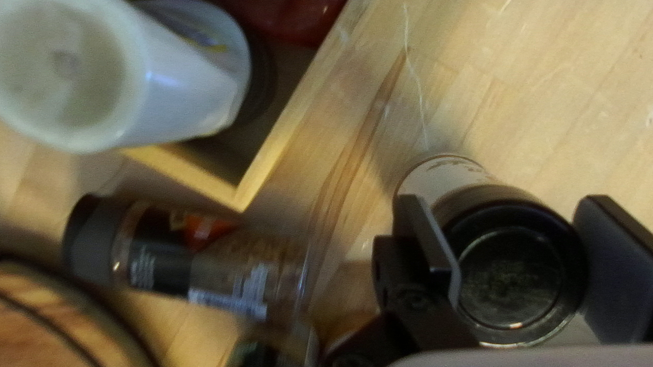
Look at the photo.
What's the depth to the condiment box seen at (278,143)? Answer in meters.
0.201 m
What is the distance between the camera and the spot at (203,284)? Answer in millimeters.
239 mm
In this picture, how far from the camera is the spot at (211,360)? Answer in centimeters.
29.3 cm
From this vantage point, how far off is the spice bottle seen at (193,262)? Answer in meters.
0.238 m
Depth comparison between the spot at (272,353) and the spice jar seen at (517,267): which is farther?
the spot at (272,353)
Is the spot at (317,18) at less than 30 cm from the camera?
yes
